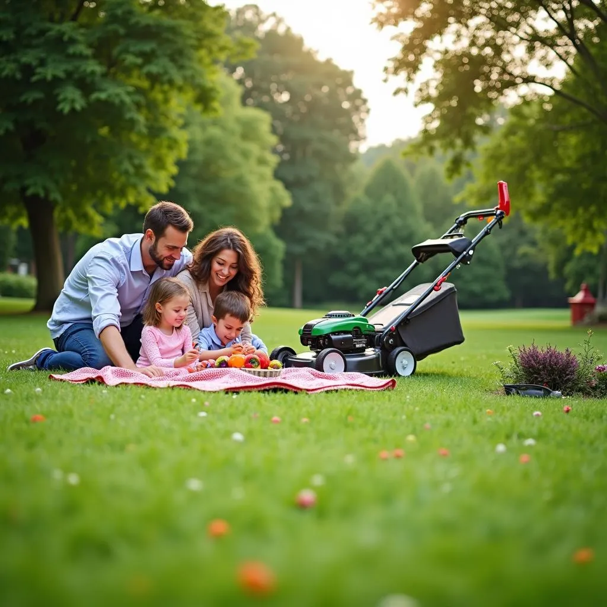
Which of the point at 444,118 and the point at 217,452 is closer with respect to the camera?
the point at 217,452

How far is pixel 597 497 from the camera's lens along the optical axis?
2.60 m

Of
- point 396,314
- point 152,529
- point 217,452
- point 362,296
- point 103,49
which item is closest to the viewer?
point 152,529

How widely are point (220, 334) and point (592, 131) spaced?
15.9 meters

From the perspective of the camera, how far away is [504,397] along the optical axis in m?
5.47

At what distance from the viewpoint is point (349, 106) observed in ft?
154

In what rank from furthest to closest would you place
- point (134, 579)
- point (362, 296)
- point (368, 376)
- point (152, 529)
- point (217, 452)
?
point (362, 296), point (368, 376), point (217, 452), point (152, 529), point (134, 579)

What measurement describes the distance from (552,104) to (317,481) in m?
19.1

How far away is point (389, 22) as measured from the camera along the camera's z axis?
1653 centimetres

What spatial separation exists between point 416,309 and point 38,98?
12.1 m

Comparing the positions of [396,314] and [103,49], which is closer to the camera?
[396,314]

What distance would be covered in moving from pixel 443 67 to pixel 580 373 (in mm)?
13513

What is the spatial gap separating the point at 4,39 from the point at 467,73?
408 inches

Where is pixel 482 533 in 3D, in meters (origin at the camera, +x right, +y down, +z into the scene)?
(0.53, 0.68, 2.19)

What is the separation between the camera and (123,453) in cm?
297

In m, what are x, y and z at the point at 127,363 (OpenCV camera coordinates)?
(-1.33, 0.45, 5.62)

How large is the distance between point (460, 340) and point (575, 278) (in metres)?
33.0

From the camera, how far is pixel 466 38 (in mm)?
17641

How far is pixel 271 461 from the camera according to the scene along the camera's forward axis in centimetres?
288

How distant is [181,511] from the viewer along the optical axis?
2.23 meters

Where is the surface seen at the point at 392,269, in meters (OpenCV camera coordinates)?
(5.63, -2.15, 46.72)

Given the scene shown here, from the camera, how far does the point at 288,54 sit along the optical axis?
4622 cm

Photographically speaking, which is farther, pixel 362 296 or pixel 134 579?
pixel 362 296
